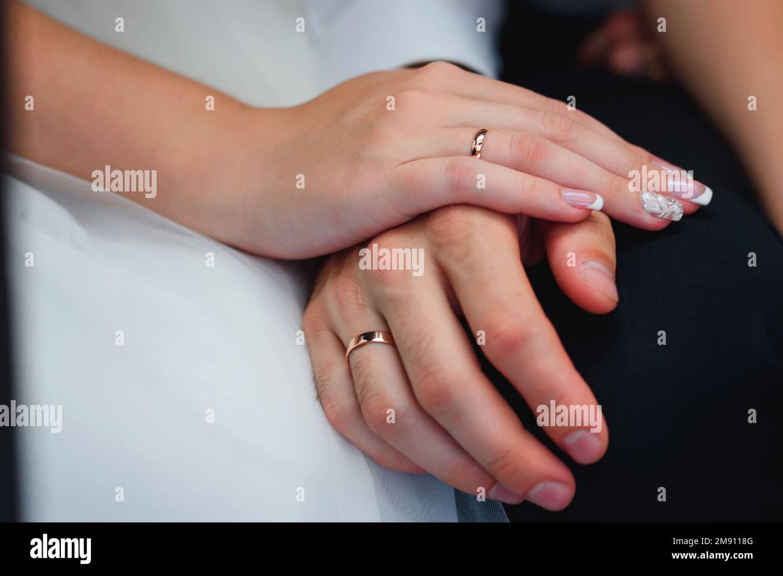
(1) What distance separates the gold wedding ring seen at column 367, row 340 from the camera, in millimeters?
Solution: 358 mm
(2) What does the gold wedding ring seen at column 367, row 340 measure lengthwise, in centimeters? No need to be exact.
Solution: 2 cm
